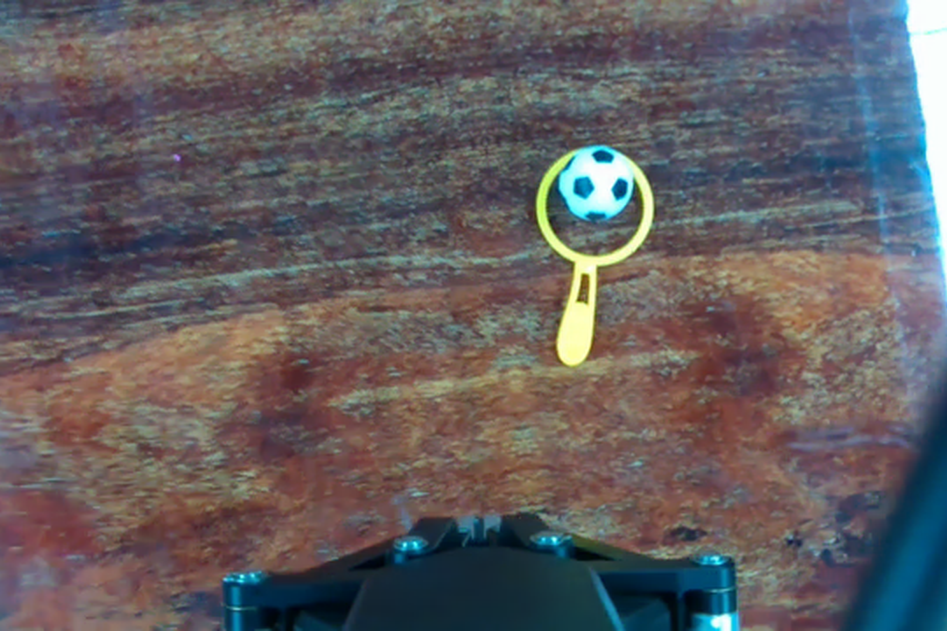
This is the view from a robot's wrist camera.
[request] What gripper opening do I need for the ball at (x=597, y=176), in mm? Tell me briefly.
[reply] The ball at (x=597, y=176): about 33 mm.
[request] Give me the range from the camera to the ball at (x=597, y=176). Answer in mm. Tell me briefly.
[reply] About 366 mm from the camera.
